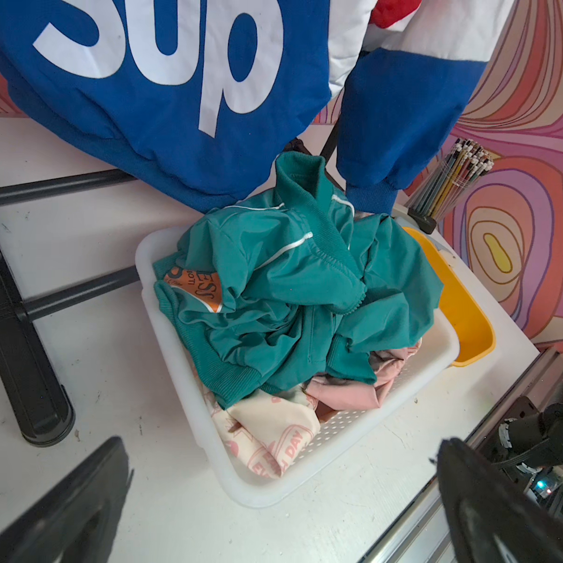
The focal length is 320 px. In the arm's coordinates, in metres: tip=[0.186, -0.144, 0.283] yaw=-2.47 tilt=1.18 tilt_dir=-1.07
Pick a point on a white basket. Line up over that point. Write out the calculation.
White basket: pixel (245, 486)
Going straight down, the gripper lands at: (168, 517)
Offset right in the picture ≈ 0.041 m
Offset up in the picture ≈ 0.012 m
Picture right, in the arm's axes = (cos(yaw), sin(yaw)) = (cos(-2.47), sin(-2.47)) = (-0.783, -0.622)
Picture up, in the arm's axes = (-sin(yaw), cos(yaw)) = (0.622, -0.783)
Move = offset right × picture right + offset up × picture up = 0.041 × (-0.783, -0.622) + 0.012 × (0.622, -0.783) = (-0.025, -0.035) m
New position = tip + move = (0.186, -0.144) + (-0.025, -0.035) = (0.161, -0.179) m
Length of the move = √((-0.025)² + (-0.035)²) = 0.043 m
Lined up before moving (within 0.02 m)? 0.043 ≥ 0.02, so no
